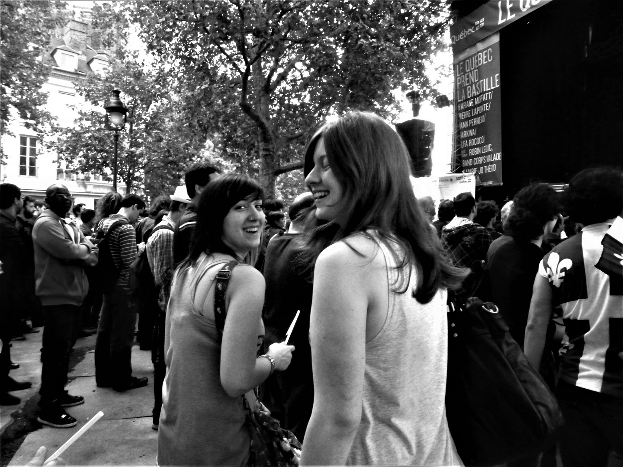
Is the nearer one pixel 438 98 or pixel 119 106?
pixel 438 98

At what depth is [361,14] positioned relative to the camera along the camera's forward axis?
9094 mm

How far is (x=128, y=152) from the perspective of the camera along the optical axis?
733 inches

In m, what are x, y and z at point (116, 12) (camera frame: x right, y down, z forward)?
(-4.88, -5.53, 11.45)

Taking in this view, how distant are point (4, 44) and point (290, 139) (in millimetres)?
8247

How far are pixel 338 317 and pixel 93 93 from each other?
21.0 metres

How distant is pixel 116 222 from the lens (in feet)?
15.7

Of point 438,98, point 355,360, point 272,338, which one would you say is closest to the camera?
point 355,360

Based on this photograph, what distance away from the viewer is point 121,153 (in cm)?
1870

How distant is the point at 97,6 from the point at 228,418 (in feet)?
42.0

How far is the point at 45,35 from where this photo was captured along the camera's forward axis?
1444 cm

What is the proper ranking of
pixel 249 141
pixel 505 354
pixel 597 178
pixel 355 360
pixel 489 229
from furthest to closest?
pixel 249 141
pixel 489 229
pixel 597 178
pixel 505 354
pixel 355 360

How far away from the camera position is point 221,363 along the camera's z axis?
5.16 feet

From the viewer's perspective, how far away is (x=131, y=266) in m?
4.52

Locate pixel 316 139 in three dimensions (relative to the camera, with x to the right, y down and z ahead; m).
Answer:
(0.01, -0.27, 1.32)

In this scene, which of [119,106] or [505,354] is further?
[119,106]

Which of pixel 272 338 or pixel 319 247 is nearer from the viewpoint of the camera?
pixel 319 247

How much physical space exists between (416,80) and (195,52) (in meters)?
5.19

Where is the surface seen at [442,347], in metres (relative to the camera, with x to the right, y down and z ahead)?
(0.36, 0.31, 1.26)

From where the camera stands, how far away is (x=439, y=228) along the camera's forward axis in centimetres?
570

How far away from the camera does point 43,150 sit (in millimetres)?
22141

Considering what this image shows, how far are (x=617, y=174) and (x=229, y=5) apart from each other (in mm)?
8792

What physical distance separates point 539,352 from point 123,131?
1947cm
